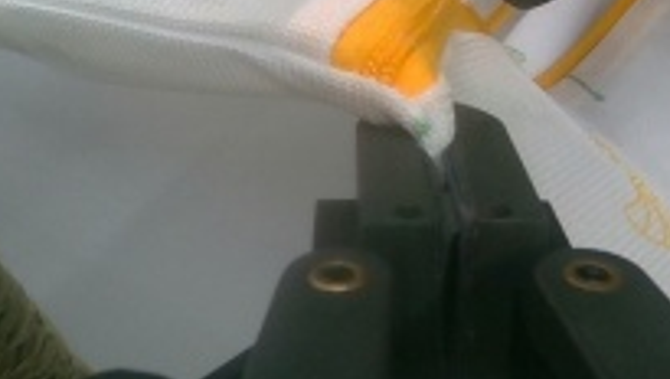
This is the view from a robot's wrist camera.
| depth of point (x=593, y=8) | 23.7 centimeters |
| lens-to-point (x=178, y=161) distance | 19.5 centimeters |
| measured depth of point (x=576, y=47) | 22.8 centimeters |
